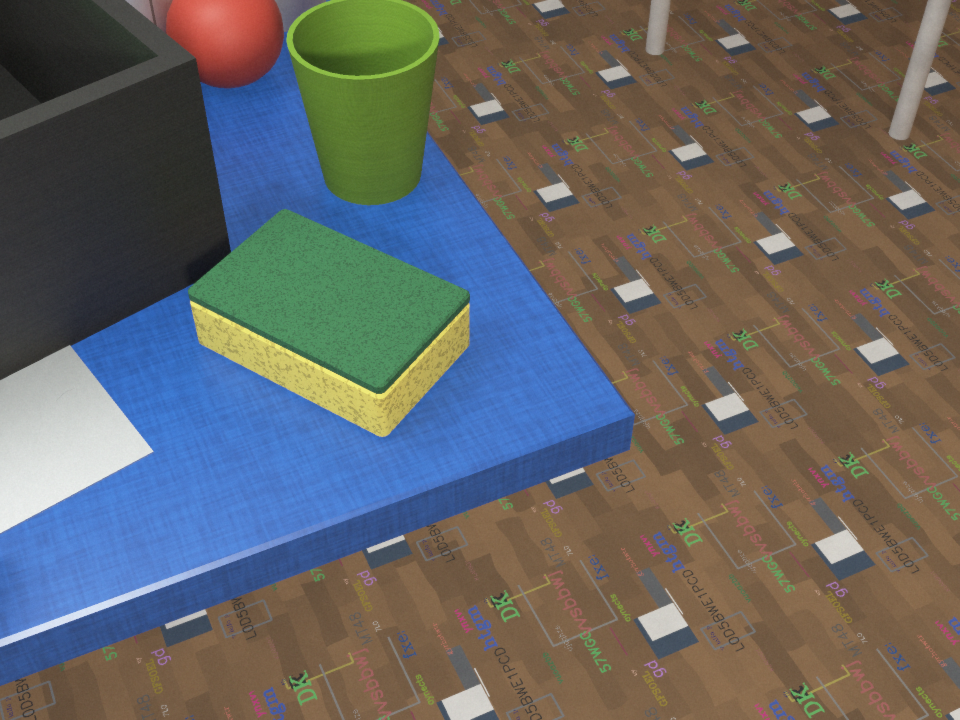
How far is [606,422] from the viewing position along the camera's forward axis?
56.4cm

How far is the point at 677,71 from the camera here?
1.85m

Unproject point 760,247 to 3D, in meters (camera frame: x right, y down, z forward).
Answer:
(0.352, -0.141, 1.579)

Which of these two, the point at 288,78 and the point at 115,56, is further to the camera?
the point at 288,78

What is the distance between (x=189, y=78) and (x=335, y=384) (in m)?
0.15

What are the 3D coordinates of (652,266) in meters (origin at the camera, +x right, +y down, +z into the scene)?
(0.213, -0.116, 1.553)

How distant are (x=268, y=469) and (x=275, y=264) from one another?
0.10 m

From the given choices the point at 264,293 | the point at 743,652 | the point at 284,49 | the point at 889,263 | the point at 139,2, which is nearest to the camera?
the point at 264,293

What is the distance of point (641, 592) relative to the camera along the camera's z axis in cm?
122.8

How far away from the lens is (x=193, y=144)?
1.875 feet

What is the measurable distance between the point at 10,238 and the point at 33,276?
0.03 meters

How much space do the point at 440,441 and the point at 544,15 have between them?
1511 mm

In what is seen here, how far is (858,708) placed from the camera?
1145 mm

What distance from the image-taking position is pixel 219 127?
2.331ft

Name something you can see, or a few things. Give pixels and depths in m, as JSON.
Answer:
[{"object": "sponge", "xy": [332, 320], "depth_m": 0.555}]

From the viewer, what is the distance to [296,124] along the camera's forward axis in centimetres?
71.3

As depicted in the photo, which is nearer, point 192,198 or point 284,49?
point 192,198

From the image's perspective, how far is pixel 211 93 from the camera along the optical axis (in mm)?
733
